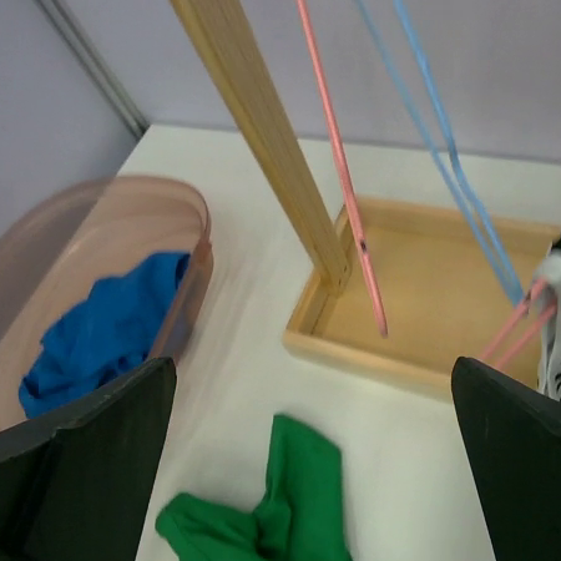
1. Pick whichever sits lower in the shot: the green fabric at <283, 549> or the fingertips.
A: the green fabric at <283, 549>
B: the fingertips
A
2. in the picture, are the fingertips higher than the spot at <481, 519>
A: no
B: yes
B
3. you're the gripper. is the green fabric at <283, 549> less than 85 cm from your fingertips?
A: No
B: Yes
B
